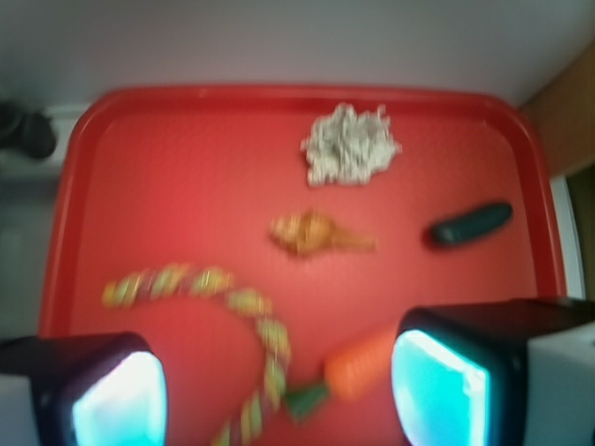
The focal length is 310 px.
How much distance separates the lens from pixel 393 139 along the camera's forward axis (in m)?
0.277

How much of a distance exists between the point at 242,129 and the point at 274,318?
0.527 ft

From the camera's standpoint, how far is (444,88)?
0.281 m

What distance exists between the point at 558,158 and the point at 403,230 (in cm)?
14.8

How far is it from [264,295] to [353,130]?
147mm

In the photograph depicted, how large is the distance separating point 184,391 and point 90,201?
0.555 feet

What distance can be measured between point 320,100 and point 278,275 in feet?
0.513

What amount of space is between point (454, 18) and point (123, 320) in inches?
12.81

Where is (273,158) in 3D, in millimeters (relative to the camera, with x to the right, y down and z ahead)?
(-20, -55, 265)

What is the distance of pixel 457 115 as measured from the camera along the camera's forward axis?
0.286m

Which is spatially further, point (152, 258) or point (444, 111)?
point (444, 111)

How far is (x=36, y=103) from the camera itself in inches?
10.22

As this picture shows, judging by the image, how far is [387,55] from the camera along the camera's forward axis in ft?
0.811

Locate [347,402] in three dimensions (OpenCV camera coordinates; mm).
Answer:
(37, 130, 220)

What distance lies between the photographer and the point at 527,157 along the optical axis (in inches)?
10.69

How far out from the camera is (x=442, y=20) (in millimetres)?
212

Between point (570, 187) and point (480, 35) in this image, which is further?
point (570, 187)

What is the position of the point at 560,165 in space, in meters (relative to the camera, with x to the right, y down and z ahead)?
(0.222, -0.049, 0.252)

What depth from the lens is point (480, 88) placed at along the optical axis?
0.278 meters

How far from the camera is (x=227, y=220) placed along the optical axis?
0.249m
